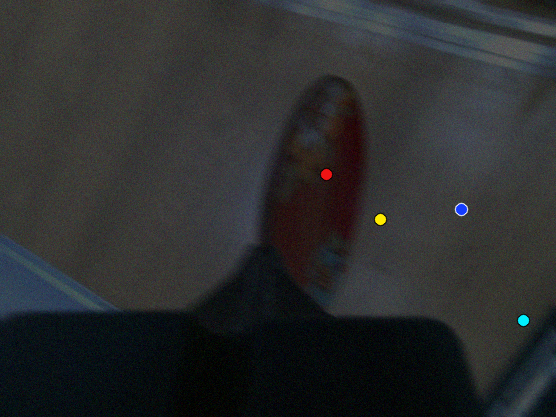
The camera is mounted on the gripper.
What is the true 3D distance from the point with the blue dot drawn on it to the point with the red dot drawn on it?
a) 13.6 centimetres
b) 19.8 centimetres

b) 19.8 centimetres

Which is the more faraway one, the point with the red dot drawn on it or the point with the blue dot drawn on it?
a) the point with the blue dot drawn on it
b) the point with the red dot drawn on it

a) the point with the blue dot drawn on it

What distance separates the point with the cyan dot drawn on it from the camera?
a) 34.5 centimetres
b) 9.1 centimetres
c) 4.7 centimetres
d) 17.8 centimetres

a) 34.5 centimetres

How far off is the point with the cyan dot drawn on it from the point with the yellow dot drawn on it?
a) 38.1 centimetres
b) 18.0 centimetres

b) 18.0 centimetres

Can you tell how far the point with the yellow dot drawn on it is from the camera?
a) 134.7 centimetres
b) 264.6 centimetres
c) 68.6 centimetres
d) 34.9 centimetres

d) 34.9 centimetres

